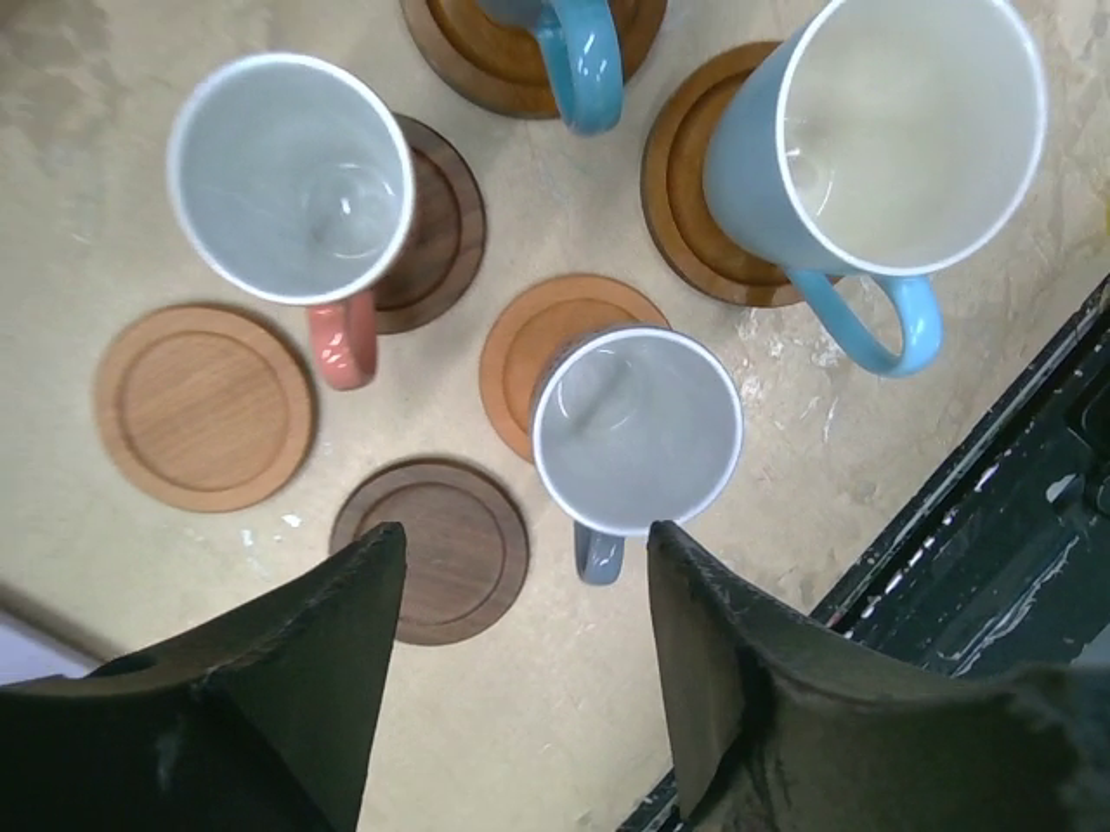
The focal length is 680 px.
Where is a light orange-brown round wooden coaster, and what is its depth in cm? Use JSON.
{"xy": [202, 394], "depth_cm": 28.4}
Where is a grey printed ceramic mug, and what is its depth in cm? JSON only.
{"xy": [637, 420], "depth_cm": 29.5}
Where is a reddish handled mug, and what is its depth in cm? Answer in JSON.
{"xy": [287, 160], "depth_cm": 23.7}
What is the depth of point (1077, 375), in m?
0.329
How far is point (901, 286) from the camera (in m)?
0.207
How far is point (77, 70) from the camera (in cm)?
26.2
